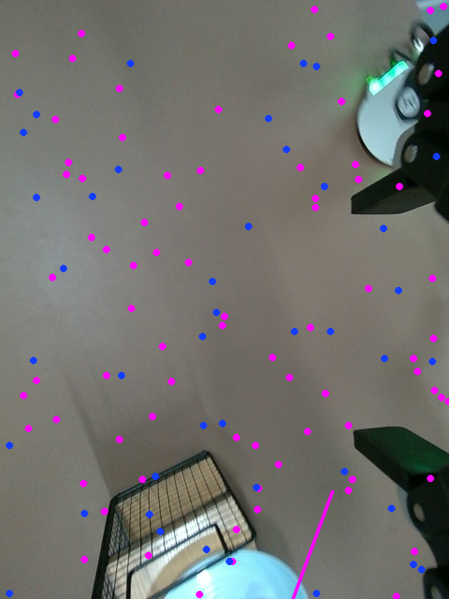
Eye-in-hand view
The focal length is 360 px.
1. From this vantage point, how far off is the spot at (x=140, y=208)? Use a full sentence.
In camera coordinates, the spot at (x=140, y=208) has a depth of 22.5 inches.
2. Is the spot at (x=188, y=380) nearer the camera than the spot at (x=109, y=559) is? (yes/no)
no
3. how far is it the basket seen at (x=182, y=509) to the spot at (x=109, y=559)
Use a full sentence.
The distance separating the basket seen at (x=182, y=509) and the spot at (x=109, y=559) is roughly 3.7 inches.
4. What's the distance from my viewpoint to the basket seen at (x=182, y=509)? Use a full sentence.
Relative to the camera, the basket seen at (x=182, y=509) sits at a depth of 17.6 inches.
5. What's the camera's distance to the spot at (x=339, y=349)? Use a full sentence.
The spot at (x=339, y=349) lies at roughly 25.2 inches from the camera.
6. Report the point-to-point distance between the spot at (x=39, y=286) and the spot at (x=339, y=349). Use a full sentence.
The distance of the spot at (x=39, y=286) from the spot at (x=339, y=349) is about 19.6 inches.
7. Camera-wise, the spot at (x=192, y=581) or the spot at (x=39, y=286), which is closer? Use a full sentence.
The spot at (x=192, y=581) and the spot at (x=39, y=286) differ in depth, and the closer of them is the spot at (x=192, y=581).
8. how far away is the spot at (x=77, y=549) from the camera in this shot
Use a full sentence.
The spot at (x=77, y=549) lies at roughly 20.1 inches from the camera.
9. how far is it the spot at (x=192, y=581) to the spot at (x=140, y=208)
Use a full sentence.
The segment joining the spot at (x=192, y=581) and the spot at (x=140, y=208) has a length of 19.5 inches.
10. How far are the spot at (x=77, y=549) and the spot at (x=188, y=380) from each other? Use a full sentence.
Between the spot at (x=77, y=549) and the spot at (x=188, y=380), the distance is 11.1 inches.
